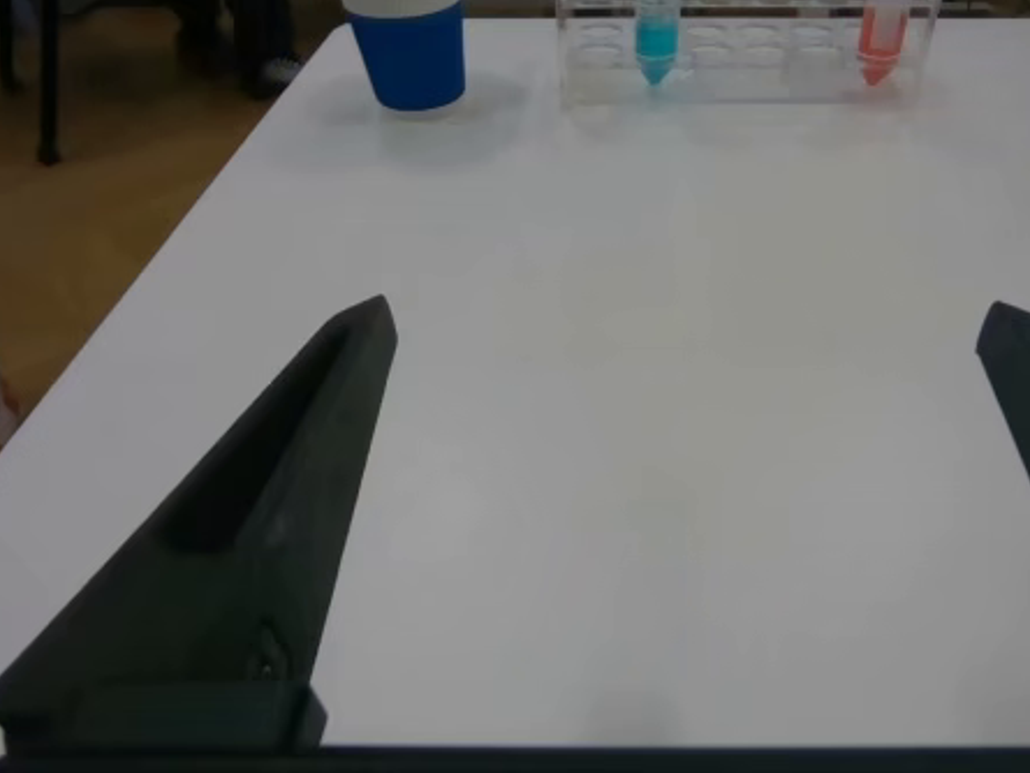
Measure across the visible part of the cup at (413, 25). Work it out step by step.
Actual size ≈ 6.4 cm
Opposite edges: (351, 27), (460, 25)
Apparent size = sqrt((460 - 351)^2 + (27 - 25)^2) = 109 px
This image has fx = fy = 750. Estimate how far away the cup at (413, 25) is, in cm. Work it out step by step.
Distance = focal length * actual size / apparent size = 750 * 6.4 / 109 = 44.0 cm
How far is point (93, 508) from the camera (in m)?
0.269
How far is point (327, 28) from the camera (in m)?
2.573
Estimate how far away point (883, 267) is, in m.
0.373
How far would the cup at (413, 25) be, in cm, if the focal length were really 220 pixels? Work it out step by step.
Distance = focal length * actual size / apparent size = 220 * 6.4 / 109 = 12.9 cm
